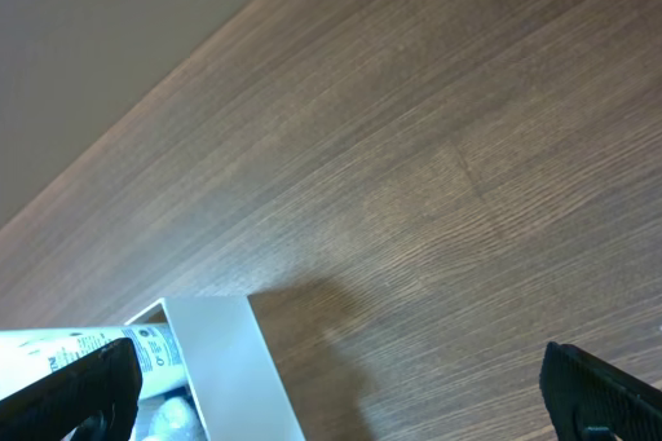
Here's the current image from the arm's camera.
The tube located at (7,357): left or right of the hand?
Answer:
left
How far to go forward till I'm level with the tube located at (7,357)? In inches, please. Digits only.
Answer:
4.2
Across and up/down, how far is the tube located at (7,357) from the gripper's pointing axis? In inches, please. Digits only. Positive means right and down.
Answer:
(-7.7, 4.1)
